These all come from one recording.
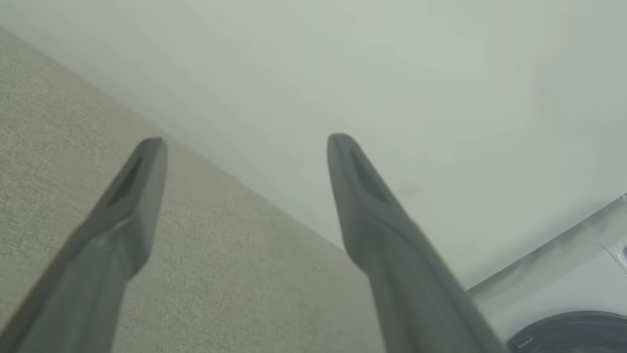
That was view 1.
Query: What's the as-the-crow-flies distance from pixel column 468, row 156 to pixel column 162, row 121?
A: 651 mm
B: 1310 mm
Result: A
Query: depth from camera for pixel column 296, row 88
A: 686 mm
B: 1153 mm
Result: A
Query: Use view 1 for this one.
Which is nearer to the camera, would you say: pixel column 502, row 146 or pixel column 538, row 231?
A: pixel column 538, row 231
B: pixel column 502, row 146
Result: B
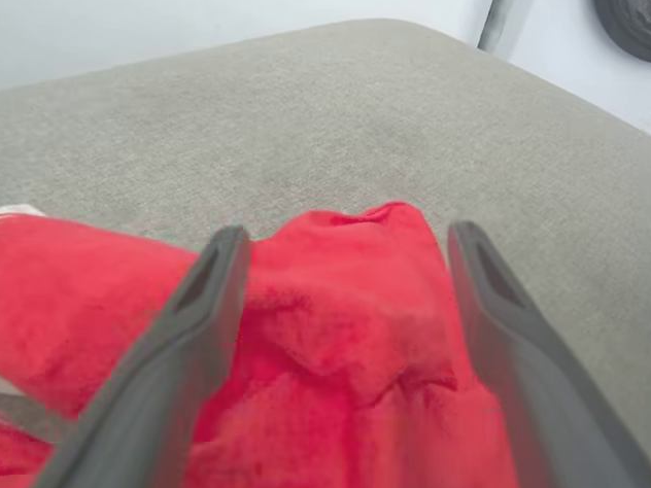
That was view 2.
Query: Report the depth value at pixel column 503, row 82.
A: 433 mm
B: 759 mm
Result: A
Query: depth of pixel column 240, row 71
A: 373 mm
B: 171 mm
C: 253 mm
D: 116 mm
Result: A
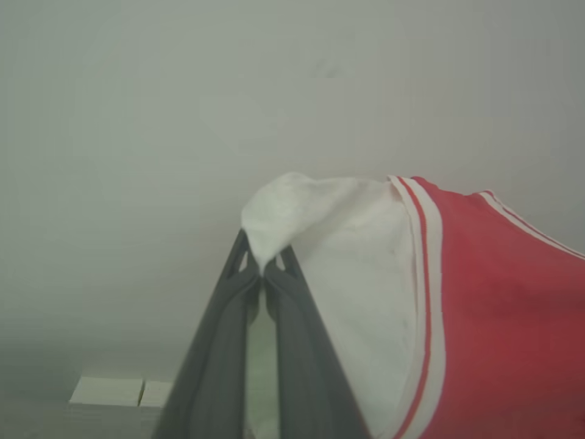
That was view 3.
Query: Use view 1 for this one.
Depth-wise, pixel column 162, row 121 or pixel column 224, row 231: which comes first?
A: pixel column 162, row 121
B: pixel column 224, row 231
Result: B
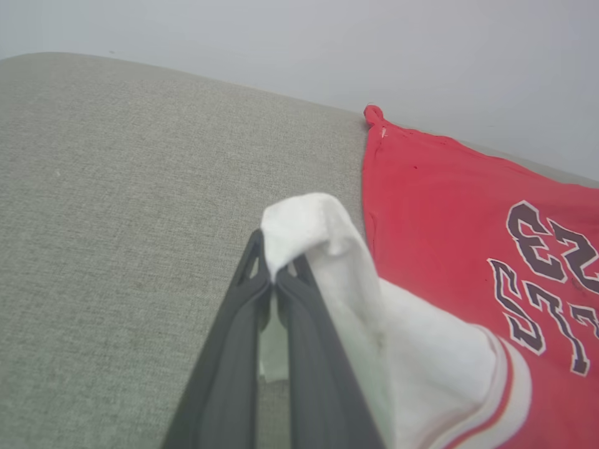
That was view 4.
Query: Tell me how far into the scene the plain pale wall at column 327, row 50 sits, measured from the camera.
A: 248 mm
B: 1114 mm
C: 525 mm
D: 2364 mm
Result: C
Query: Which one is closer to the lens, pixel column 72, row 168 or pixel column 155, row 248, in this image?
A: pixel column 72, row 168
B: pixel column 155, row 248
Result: B
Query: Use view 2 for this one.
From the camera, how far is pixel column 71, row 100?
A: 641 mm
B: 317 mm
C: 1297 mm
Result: B
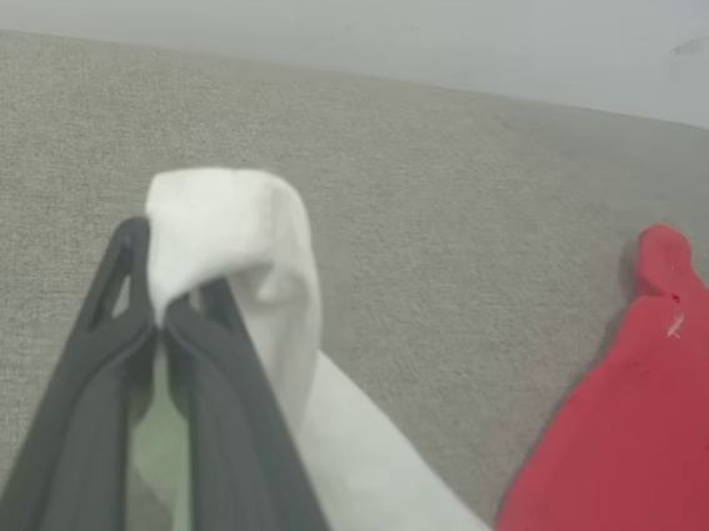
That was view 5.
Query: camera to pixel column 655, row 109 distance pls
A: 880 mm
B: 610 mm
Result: A
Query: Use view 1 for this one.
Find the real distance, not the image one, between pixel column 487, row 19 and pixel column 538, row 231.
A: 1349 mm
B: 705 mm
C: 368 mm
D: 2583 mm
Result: B
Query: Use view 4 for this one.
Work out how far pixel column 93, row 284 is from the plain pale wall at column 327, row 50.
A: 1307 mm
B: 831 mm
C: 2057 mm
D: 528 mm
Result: D
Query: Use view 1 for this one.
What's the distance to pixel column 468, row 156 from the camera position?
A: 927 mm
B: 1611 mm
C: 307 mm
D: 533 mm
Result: A
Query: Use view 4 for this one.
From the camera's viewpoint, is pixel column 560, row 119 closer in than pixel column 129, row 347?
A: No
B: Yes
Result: A
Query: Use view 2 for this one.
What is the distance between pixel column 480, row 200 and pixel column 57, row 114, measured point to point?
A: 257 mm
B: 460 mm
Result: A
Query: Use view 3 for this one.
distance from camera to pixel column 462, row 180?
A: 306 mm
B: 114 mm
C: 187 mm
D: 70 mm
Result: A
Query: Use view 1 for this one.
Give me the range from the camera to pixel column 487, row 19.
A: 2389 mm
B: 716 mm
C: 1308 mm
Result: B
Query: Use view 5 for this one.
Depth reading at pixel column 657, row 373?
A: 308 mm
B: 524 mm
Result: A
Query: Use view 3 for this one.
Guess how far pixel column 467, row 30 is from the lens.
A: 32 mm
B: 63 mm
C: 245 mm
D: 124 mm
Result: C
